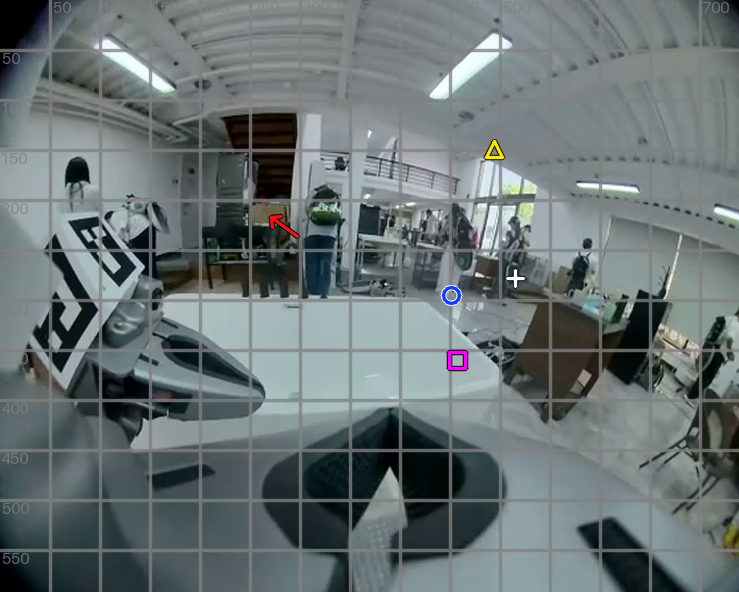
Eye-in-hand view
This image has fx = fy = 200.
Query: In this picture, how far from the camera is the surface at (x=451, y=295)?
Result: 3.34 metres or so.
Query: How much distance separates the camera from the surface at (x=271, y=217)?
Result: Its depth is about 2.85 metres.
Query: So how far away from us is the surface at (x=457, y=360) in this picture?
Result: Looks like 0.69 metres.
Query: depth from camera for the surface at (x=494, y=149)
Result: It's roughly 2.88 metres from the lens.
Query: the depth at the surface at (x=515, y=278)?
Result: Close to 3.26 metres.
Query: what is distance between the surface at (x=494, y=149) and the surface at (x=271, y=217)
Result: Roughly 4.07 metres in a straight line.
